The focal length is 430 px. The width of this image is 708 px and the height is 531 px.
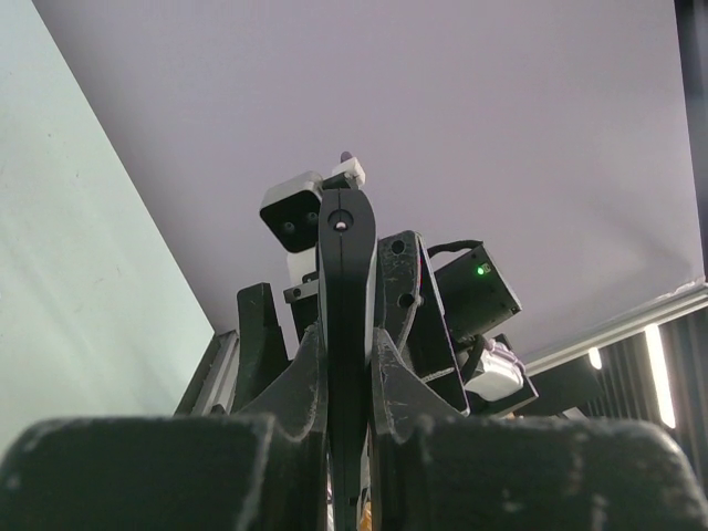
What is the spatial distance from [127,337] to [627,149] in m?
0.843

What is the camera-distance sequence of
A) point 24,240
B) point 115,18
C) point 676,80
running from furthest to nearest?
point 676,80 → point 115,18 → point 24,240

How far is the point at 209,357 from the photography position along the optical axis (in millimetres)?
683

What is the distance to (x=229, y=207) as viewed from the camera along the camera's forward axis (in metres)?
0.725

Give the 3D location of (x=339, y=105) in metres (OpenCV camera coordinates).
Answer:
(-0.030, -0.262, 0.690)

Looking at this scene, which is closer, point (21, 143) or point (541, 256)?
point (21, 143)

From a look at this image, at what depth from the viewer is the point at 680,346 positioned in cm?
280.0

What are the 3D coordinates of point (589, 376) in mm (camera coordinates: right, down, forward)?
(540, 250, 1001)

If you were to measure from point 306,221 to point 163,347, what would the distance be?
0.361 m

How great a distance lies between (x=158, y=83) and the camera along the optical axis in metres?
0.651

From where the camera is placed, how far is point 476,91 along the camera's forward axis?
2.307 feet

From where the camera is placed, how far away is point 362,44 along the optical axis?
664 mm

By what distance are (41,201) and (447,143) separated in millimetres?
574

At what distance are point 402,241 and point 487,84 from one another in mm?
574

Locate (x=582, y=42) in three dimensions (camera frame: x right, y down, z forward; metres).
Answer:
(0.365, -0.368, 0.695)

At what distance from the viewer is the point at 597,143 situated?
755 mm

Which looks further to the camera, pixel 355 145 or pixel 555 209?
pixel 555 209

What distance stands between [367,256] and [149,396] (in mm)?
469

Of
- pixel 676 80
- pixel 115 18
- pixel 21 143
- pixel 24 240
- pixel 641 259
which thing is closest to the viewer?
pixel 24 240

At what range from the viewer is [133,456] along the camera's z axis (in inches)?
1.56

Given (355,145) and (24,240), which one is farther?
(355,145)

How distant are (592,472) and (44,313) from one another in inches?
17.41

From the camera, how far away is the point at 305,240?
0.284 meters
